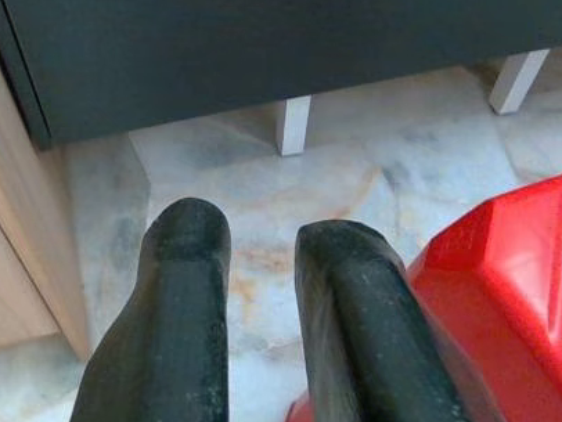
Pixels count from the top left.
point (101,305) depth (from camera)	0.734 m
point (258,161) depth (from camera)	0.909 m
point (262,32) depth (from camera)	0.592 m
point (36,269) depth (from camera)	0.506 m
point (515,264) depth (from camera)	0.297 m
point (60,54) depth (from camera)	0.524 m
